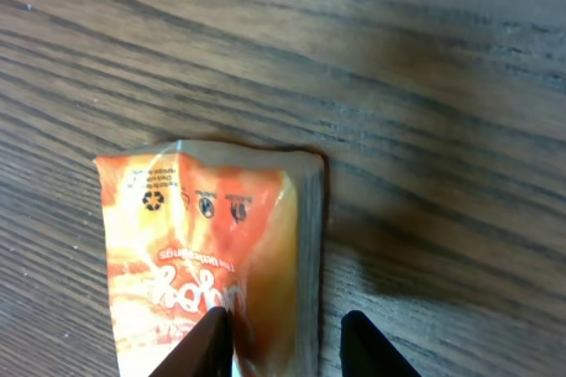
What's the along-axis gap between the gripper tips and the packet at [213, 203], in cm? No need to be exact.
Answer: Approximately 1cm
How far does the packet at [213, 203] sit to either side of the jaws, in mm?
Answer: Left: 18mm
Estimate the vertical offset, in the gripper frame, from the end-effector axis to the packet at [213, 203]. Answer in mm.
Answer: Up: 28mm
